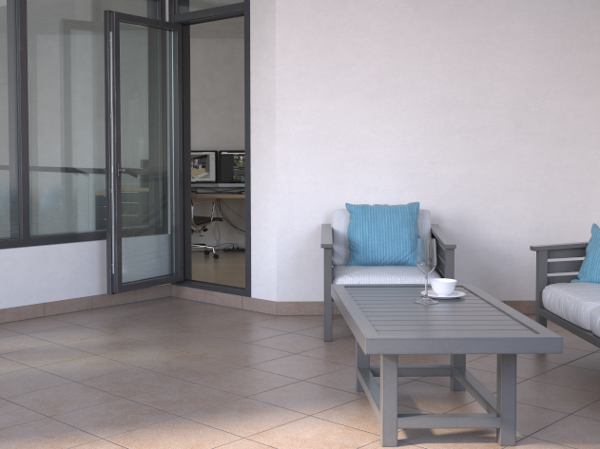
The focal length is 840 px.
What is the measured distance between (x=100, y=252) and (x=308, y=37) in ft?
7.15

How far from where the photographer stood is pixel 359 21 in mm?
5810

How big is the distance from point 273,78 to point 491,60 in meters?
1.51

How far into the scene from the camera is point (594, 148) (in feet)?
19.6

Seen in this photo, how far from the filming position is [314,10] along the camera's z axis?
5.79 m

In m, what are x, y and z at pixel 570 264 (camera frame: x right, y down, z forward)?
(1.56, 0.23, 4.99)

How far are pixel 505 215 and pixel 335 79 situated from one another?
4.99ft

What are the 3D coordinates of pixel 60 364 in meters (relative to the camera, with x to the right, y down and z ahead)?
(-1.30, 0.76, 4.55)

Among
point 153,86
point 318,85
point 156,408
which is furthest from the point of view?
point 153,86

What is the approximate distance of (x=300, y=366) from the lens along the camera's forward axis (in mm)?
4535

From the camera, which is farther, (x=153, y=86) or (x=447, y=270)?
(x=153, y=86)

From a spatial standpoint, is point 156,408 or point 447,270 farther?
point 447,270

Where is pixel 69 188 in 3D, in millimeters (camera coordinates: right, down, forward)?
(-1665, -261, 6014)

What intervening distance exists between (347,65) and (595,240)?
2041mm

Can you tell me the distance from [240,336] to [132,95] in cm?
201

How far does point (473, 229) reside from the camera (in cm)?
598

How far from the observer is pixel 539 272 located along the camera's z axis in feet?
16.2

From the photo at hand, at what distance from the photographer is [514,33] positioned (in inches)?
231

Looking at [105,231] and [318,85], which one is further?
[105,231]

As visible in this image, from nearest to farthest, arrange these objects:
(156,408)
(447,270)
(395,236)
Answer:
1. (156,408)
2. (447,270)
3. (395,236)

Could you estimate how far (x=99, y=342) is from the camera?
5078mm

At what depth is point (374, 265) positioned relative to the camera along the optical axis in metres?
5.45

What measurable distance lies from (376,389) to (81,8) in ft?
12.3
